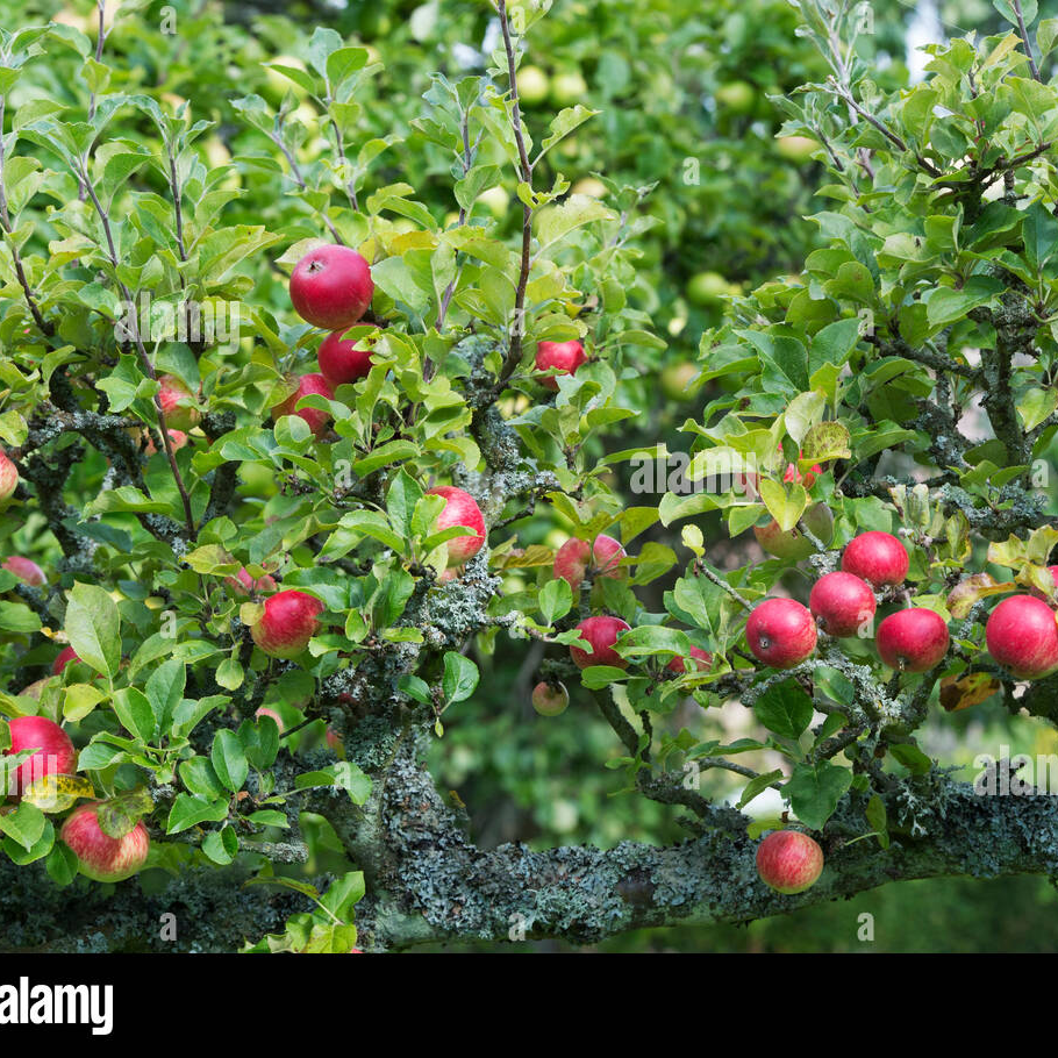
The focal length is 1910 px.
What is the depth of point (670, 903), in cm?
150.9
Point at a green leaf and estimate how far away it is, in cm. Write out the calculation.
Position in the image: (94, 629)
Endpoints: (81, 584), (108, 679)
Size in the image = √((108 - 81)² + (679 - 584)²) = 99 px
Actual size ≈ 7.1 cm
Distance = focal length · actual size / size in the image = 1910 · 7.1 / 99 = 137.0 cm
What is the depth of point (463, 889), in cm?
150.6
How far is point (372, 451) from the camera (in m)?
1.387
